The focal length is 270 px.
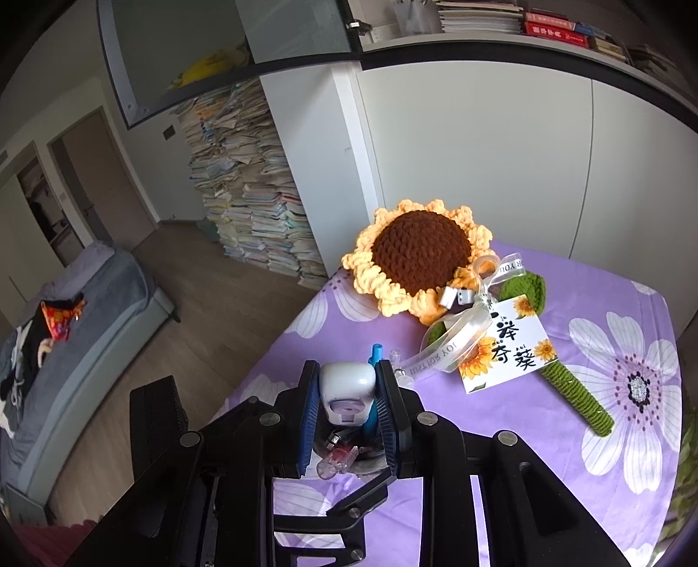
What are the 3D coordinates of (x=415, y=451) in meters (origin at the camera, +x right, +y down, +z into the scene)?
(0.020, 0.045, 0.068)

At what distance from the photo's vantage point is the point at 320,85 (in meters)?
0.466

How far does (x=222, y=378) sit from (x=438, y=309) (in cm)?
94.4

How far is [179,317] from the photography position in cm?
130.8

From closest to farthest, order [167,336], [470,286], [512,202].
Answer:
1. [470,286]
2. [512,202]
3. [167,336]

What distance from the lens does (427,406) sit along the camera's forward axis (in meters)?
0.245

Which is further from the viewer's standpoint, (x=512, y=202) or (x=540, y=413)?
(x=512, y=202)

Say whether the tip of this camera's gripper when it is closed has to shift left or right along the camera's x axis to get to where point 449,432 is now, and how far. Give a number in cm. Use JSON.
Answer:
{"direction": "right", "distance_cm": 2.9}

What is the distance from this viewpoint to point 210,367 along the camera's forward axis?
1011mm

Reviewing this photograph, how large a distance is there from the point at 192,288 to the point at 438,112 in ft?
5.221

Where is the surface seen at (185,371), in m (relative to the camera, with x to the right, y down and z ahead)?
(-0.725, 0.330, 1.021)

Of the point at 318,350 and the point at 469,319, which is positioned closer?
the point at 469,319

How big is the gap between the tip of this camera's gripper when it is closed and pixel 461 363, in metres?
0.159

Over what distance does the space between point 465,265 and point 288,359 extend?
25.1 centimetres

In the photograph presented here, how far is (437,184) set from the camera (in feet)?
1.907

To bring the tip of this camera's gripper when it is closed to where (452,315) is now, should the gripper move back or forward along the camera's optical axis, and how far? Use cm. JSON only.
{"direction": "forward", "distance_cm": 13.0}

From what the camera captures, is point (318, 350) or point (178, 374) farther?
point (178, 374)

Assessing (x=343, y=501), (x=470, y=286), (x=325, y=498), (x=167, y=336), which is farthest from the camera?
(x=167, y=336)

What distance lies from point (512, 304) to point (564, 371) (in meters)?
0.097

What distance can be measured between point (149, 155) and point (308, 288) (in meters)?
2.465

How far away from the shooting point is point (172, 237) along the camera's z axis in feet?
7.579

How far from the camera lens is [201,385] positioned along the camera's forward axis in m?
0.953

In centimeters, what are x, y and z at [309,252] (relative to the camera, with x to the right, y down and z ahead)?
(-15.2, -18.6, 108.3)

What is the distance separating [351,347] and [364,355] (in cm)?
2.0

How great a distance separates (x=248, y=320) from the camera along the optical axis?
116.3 cm

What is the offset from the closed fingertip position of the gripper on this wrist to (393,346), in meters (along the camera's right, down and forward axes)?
(0.053, 0.020, 0.178)

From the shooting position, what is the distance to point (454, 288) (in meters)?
0.278
